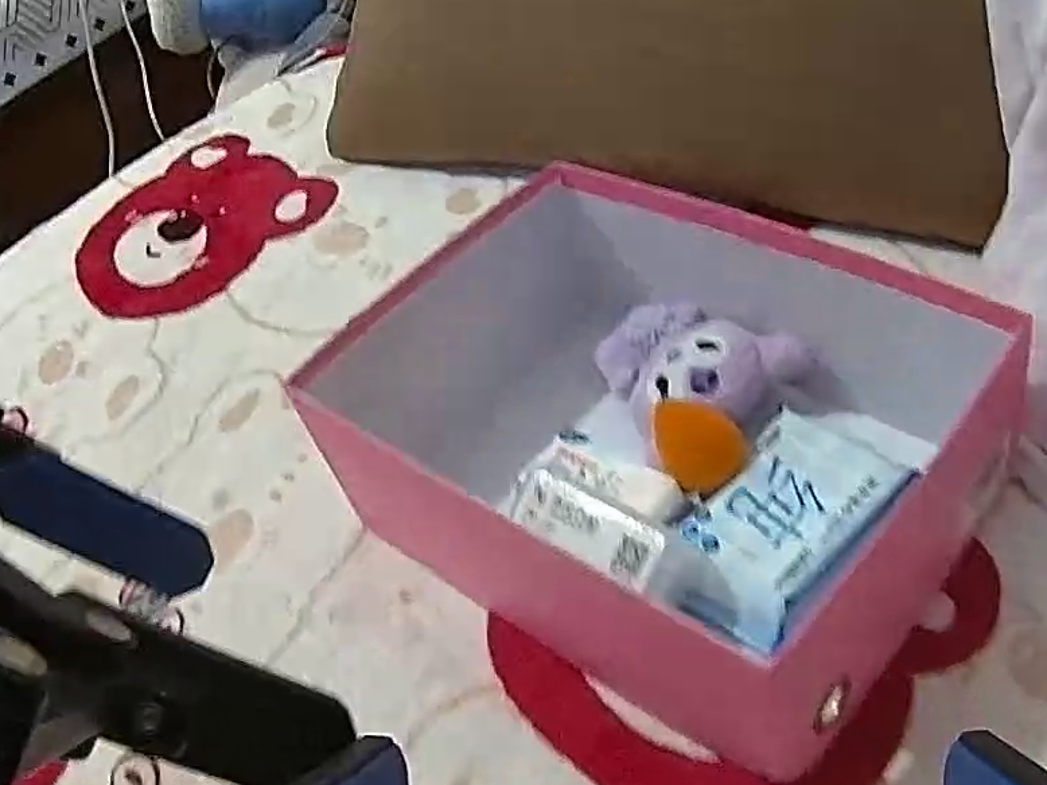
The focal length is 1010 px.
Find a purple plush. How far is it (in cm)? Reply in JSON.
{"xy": [670, 346], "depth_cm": 52.4}
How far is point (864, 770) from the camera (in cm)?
40.8
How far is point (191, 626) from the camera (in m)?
0.495
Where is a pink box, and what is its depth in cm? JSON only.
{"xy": [431, 401], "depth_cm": 53.6}
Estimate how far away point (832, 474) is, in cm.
48.3
